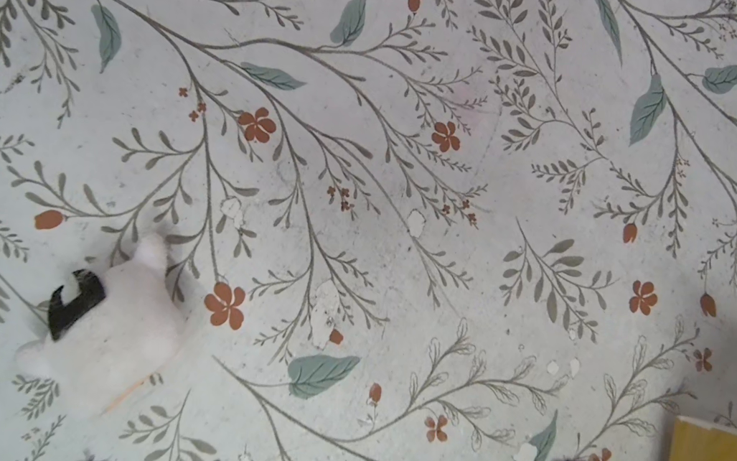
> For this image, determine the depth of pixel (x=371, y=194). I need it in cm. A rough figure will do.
22
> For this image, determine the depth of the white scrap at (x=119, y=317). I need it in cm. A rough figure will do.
17
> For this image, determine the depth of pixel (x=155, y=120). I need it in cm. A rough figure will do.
20
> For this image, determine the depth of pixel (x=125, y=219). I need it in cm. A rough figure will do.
20
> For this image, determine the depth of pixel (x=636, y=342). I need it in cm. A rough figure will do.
25
